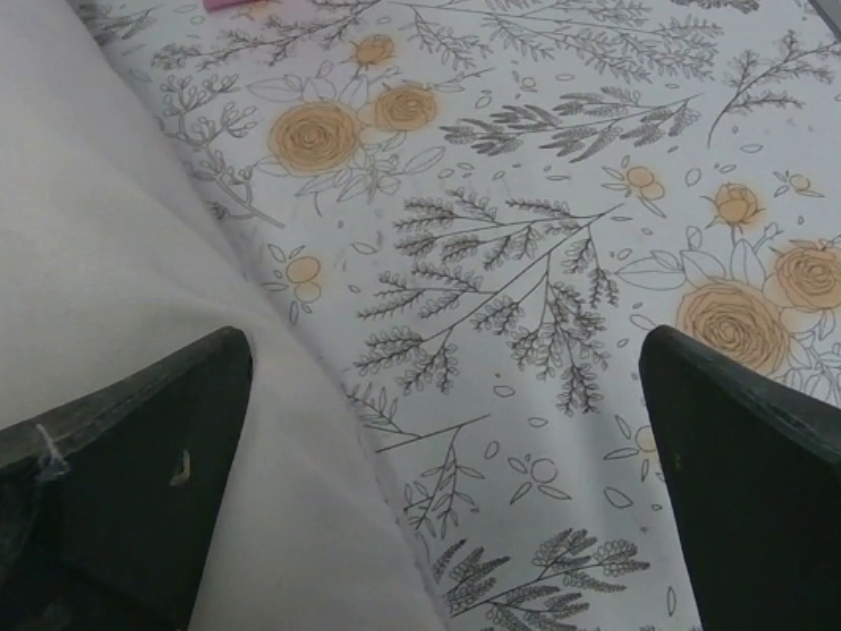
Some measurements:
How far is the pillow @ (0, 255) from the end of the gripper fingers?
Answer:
0.102 m.
